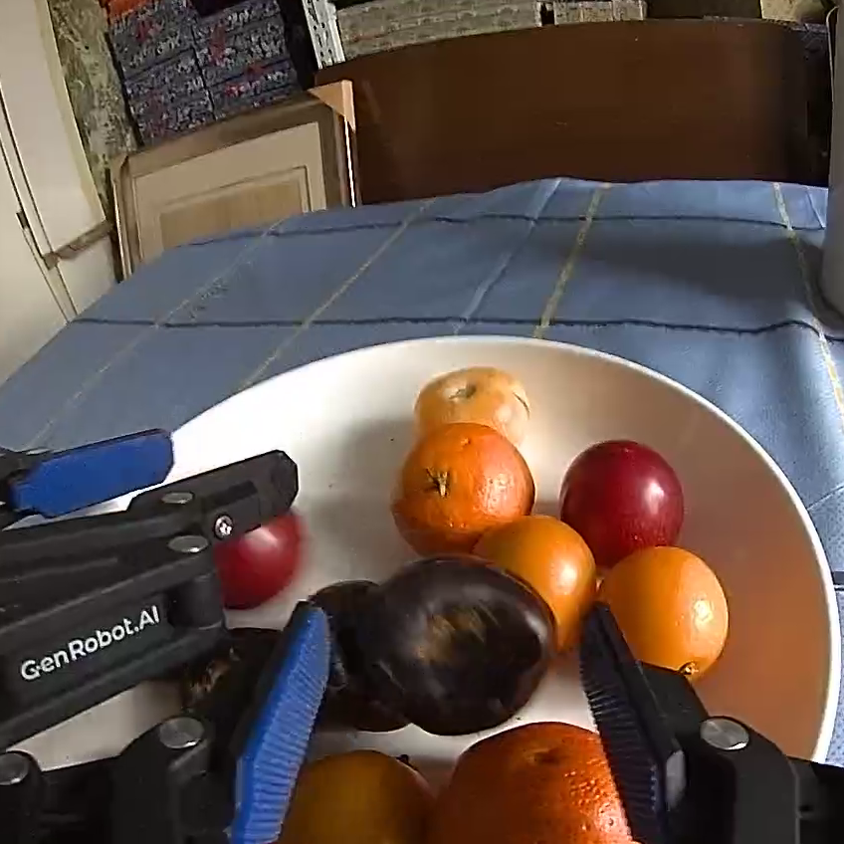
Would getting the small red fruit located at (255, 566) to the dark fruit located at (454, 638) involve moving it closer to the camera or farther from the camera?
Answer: closer
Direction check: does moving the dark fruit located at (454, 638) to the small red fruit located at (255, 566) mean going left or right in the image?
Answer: left
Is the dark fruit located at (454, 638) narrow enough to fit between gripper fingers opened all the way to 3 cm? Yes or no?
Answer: No
